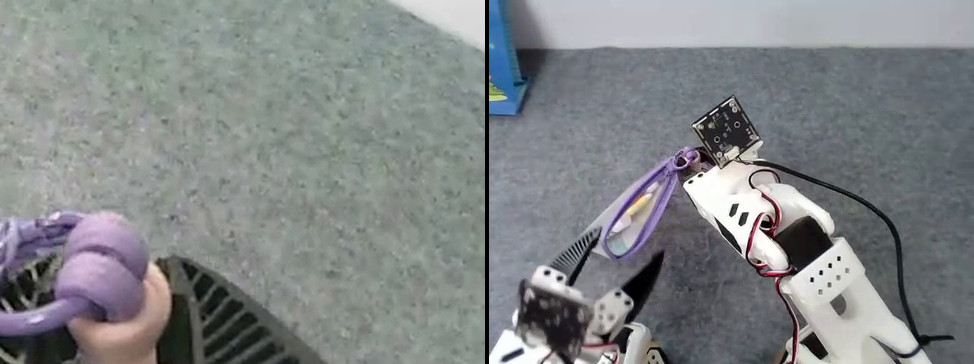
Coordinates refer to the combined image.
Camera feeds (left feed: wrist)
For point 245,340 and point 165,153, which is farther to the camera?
point 165,153

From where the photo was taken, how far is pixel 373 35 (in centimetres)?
45.6

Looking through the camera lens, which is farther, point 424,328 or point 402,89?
point 402,89

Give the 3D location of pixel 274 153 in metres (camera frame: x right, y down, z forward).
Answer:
(0.017, -0.015, 0.390)

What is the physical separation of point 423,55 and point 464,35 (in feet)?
0.11

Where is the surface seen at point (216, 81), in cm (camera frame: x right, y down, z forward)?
(-1.4, -5.7, 41.3)

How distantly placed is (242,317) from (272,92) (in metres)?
0.31

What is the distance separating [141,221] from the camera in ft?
1.16

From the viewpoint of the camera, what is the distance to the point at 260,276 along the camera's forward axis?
348 mm

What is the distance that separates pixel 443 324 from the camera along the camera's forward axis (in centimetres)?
35.0

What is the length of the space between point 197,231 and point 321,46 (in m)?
0.15

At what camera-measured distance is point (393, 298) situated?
35.3cm

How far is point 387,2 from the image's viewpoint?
0.47 metres

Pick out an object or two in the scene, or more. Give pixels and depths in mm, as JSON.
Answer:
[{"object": "bead", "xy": [97, 287], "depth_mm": 107}]

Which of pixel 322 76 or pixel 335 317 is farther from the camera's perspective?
pixel 322 76

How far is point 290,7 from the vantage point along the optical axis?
1.503ft

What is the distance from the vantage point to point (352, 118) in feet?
1.36

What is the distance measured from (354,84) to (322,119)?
0.04 metres
